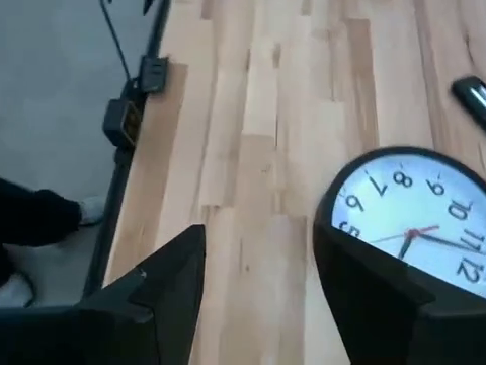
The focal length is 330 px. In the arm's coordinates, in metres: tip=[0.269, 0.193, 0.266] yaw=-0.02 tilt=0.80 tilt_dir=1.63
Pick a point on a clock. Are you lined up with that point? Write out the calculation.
Clock: at (408, 201)
Going straight down, the gripper lands at: (262, 307)
Error right in the picture ≈ 0.170 m
Error up in the picture ≈ 0.110 m
Picture right, in the arm's axes = (cos(yaw), sin(yaw)) = (cos(-0.02), sin(-0.02)) = (1.000, -0.020)
Picture up, in the arm's axes = (-sin(yaw), cos(yaw)) = (0.020, 1.000)
Move = error right · picture right + error up · picture up = 0.170 · (1.000, -0.020) + 0.110 · (0.020, 1.000) = (0.172, 0.107) m
New position = tip + move = (0.269, 0.193) + (0.172, 0.107) = (0.441, 0.300) m
Length of the move = √(0.172² + 0.107²) = 0.203 m
Lined up (within 0.02 m)? 0.203 ≥ 0.02, so no
